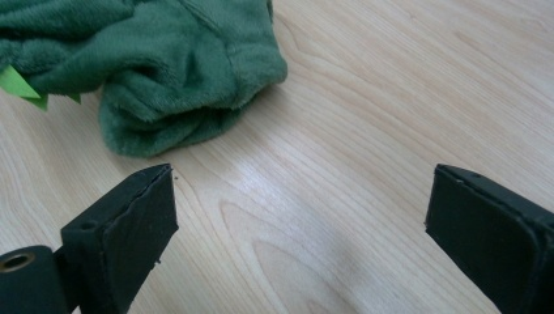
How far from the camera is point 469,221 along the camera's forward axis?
0.236 feet

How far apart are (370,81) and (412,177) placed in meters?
0.073

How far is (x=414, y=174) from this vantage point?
16.7cm

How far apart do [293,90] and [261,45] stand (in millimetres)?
45

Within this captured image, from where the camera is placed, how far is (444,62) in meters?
0.209

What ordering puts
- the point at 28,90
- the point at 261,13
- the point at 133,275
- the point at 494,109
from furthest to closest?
the point at 494,109 > the point at 261,13 > the point at 28,90 > the point at 133,275

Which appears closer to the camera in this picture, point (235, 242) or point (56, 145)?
point (235, 242)

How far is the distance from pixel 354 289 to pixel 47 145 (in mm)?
192

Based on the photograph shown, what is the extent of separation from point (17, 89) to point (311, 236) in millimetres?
158

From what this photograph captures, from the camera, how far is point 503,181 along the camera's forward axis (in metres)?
0.167

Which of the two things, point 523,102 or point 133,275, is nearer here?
point 133,275

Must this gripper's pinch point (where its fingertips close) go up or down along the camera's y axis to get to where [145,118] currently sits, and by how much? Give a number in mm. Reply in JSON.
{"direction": "up", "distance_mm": 25}

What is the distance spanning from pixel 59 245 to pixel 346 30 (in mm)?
233

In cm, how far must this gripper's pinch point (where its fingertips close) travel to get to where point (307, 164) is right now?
5.6

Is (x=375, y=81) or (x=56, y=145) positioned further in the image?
(x=375, y=81)

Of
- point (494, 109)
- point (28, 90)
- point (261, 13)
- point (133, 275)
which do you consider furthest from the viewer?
point (494, 109)

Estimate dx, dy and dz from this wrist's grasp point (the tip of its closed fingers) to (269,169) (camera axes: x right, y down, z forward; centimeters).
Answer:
(-1.3, 0.1, 5.3)

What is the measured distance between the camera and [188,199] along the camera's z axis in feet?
0.513

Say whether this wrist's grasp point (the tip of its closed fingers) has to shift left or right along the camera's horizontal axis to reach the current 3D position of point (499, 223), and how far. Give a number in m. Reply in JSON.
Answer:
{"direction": "right", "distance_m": 0.041}

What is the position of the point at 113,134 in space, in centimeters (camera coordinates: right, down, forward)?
(-8.3, -1.1, 14.3)

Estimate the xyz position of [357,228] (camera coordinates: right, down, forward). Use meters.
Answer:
(0.043, 0.038, 0.151)

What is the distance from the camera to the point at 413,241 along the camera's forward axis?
149 millimetres

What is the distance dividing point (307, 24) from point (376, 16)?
0.058 meters

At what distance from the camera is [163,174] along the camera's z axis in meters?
0.081

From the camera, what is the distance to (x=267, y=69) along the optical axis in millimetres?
152

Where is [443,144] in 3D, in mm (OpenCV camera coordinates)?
(105, -8, 177)

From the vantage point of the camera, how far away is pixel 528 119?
18.8 cm
